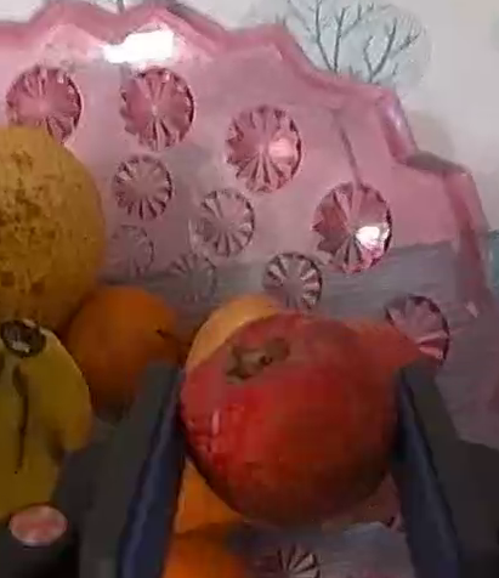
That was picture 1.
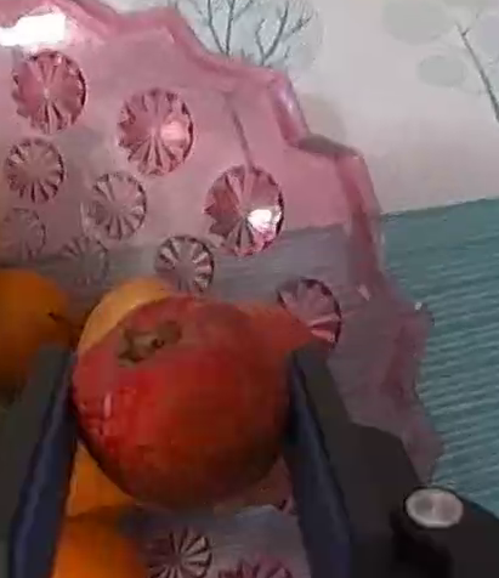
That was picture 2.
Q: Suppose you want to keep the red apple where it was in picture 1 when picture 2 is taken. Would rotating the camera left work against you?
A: no
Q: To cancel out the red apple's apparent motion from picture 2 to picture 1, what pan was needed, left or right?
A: right
